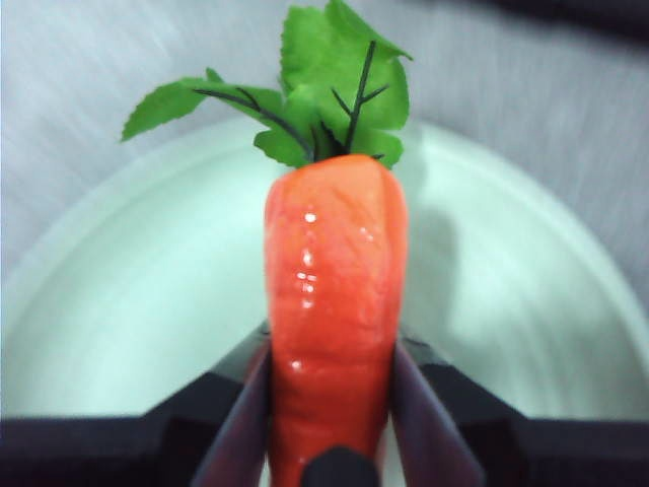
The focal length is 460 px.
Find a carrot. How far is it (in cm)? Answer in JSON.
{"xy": [335, 304], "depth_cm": 10.4}
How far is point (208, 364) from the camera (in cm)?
15.8
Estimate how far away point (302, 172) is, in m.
0.113
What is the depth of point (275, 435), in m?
0.109
